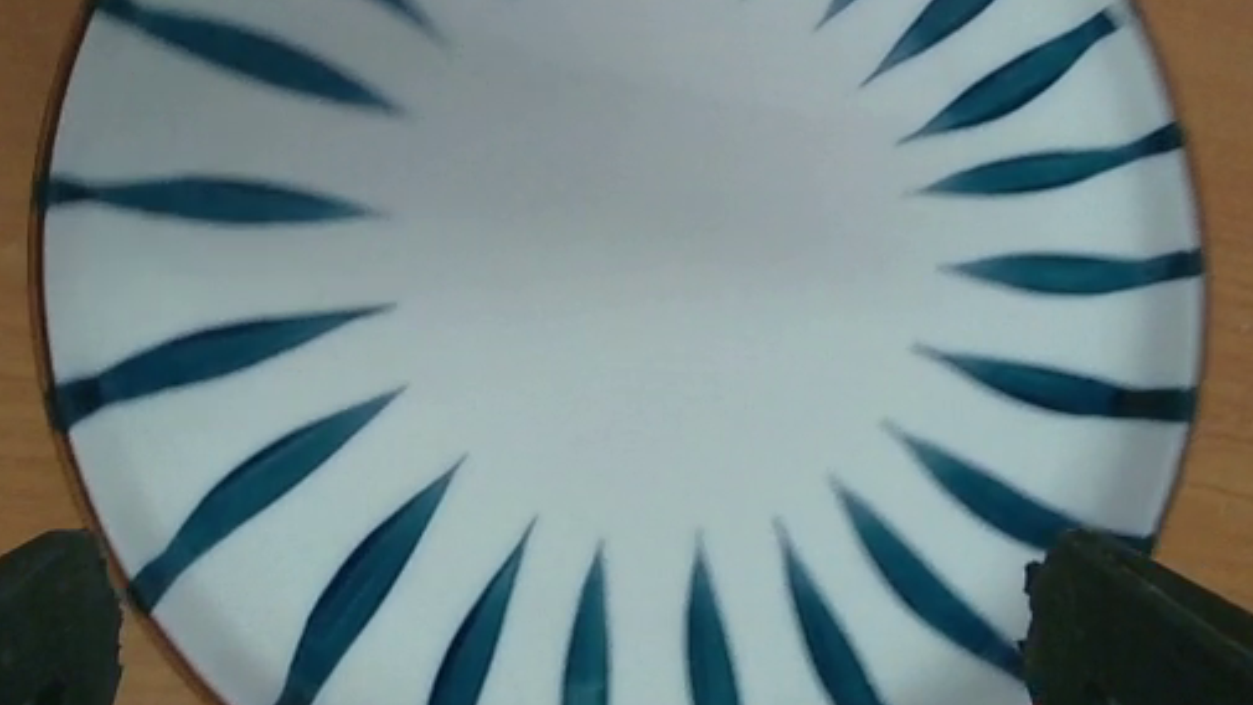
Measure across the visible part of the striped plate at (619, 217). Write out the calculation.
Actual span ~ 20.1 cm
Edges: (43, 250), (1199, 250)
Span in the image = 1199 - 43 = 1156 px
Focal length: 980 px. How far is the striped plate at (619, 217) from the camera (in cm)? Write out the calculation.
Distance = focal length * actual span / span in the image = 980 * 20.1 / 1156 = 17.0 cm
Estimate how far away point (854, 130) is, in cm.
18.2
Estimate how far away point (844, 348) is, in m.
0.177
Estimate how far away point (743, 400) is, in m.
0.172
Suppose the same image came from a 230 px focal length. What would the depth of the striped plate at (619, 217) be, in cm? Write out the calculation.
Distance = focal length * actual span / span in the image = 230 * 20.1 / 1156 = 4.0 cm
